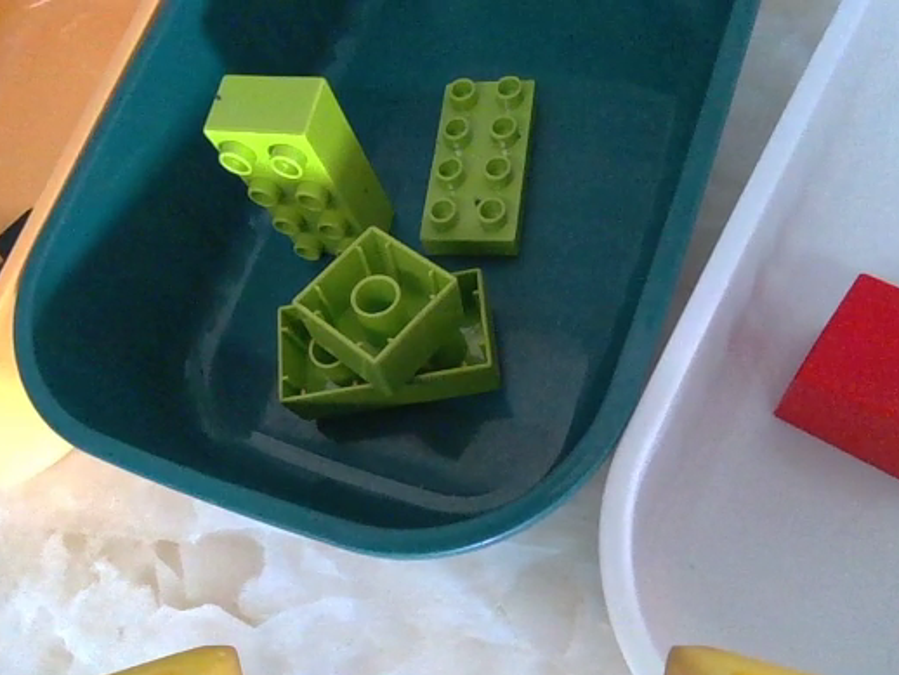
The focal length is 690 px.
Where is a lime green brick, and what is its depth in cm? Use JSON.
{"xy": [278, 131], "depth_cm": 17.9}
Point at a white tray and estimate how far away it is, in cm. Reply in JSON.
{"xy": [752, 538], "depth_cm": 18.3}
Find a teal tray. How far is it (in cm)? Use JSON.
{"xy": [158, 278], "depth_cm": 21.9}
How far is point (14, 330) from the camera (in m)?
0.177
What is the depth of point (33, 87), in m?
0.300
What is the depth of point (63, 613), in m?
0.224
